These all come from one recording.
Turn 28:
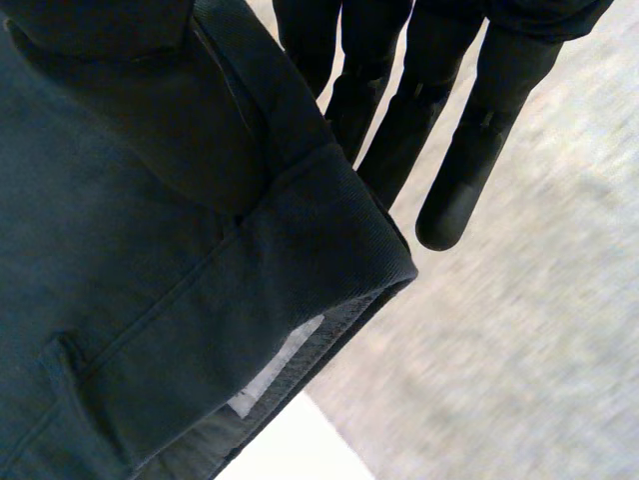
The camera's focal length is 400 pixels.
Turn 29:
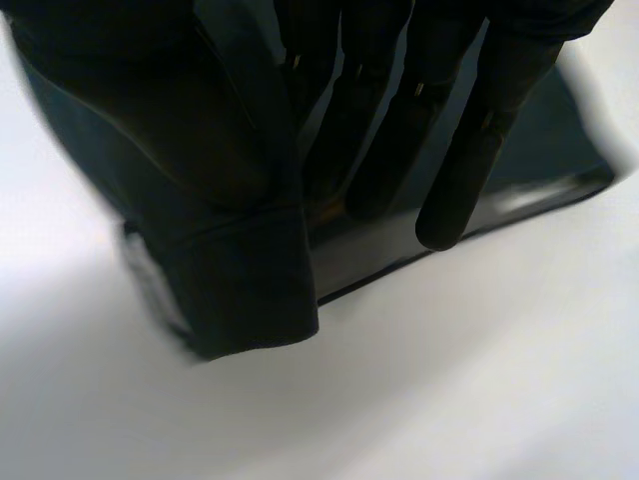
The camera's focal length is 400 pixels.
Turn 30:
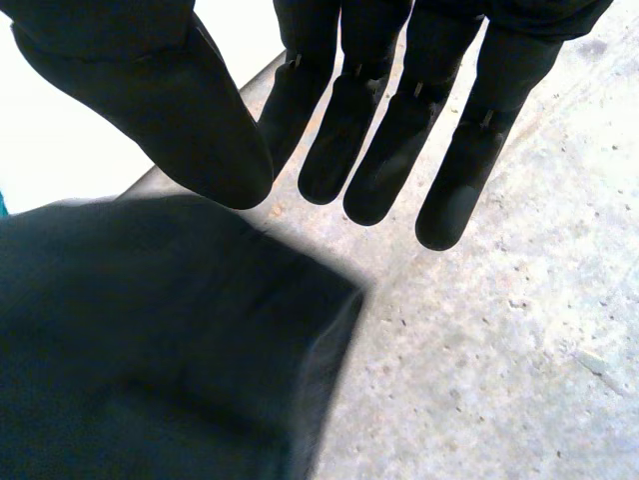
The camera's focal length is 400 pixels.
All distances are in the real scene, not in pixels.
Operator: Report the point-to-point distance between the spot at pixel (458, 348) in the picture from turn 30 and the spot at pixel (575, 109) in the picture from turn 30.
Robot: My estimate is 0.485 m.
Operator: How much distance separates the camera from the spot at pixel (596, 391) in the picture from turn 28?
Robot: The depth is 0.549 m.
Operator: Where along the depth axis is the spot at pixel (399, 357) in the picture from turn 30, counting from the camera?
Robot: 0.626 m or so.
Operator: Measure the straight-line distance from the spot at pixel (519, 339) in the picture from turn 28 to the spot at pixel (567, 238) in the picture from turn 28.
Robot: Best guess: 0.167 m.
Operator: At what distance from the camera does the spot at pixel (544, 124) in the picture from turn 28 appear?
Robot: 0.604 m or so.
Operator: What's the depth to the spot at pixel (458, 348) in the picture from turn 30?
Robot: The depth is 0.607 m.
